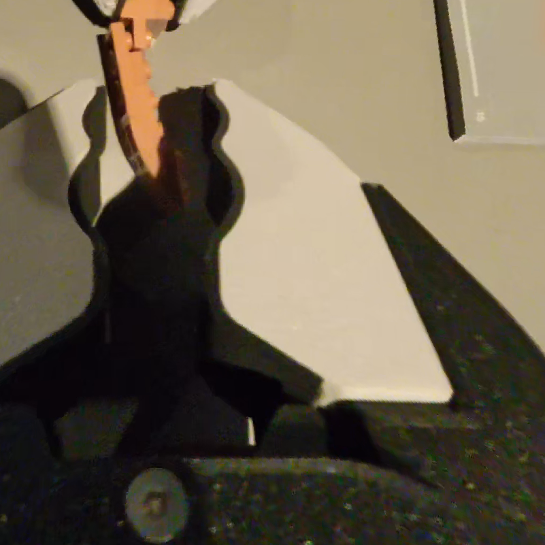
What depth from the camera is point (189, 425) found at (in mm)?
151

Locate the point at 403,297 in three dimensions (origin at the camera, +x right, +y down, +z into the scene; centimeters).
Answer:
(1.7, 0.2, 8.3)

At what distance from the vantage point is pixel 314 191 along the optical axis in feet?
0.314

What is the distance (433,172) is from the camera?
17.7 centimetres

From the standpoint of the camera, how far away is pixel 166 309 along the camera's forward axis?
146 millimetres

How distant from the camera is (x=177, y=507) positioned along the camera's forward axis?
0.058 metres

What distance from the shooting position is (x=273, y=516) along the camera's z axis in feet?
0.188

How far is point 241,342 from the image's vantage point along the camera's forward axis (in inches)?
2.94

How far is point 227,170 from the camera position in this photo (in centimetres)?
9.7

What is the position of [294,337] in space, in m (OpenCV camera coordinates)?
(0.002, 0.007, 0.076)

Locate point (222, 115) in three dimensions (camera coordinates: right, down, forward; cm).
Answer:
(-1.0, -3.2, 10.9)

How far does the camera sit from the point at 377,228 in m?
0.092
